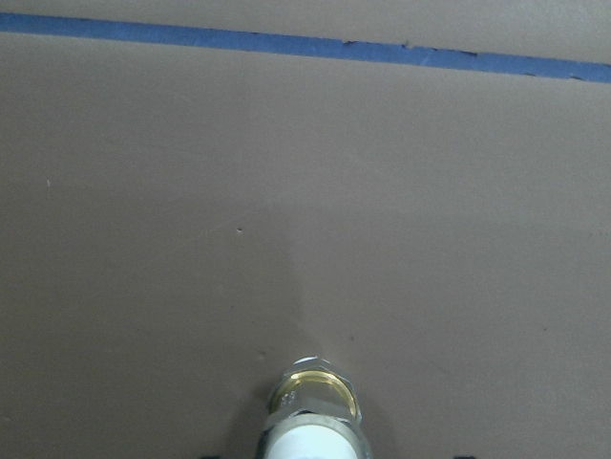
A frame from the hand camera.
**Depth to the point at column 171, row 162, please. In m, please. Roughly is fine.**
Around 0.23 m.

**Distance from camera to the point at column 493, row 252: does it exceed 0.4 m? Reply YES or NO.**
NO.

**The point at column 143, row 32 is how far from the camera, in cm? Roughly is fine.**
I'd say 23 cm.

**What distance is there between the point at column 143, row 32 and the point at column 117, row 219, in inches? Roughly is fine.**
I'd say 4 in.

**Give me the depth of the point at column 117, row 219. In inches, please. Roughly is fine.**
About 9 in from the camera.

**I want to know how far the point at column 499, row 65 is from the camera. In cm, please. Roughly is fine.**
I'd say 23 cm.

